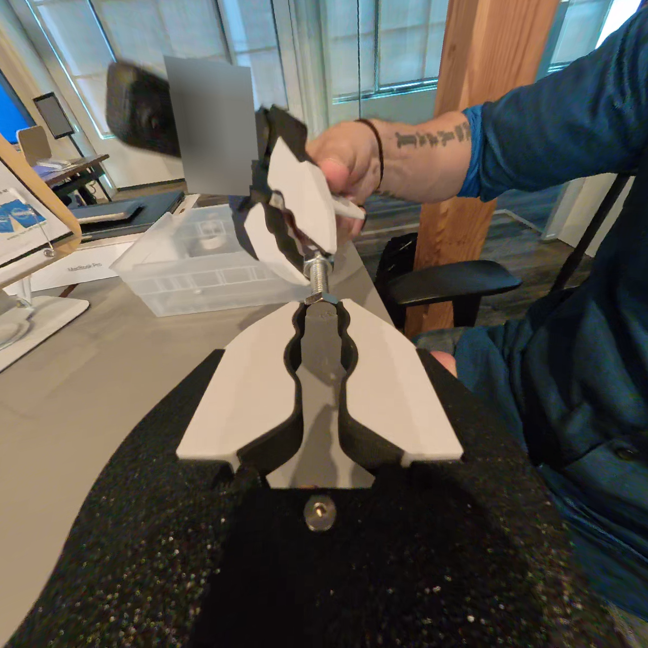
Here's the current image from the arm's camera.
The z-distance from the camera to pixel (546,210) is 2232 mm.
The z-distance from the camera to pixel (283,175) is 170 mm.
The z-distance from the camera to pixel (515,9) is 574 mm.
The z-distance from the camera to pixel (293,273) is 162 mm.
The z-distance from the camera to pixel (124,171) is 4378 mm.
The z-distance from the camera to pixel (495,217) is 2281 mm.
